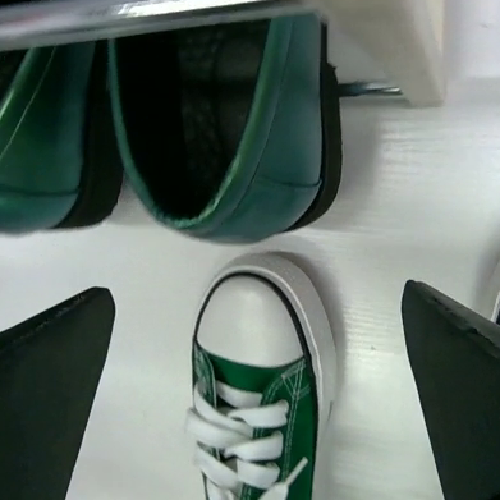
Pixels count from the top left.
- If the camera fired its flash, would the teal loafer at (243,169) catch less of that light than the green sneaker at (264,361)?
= no
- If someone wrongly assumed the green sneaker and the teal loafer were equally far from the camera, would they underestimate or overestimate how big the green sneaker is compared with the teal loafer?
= underestimate
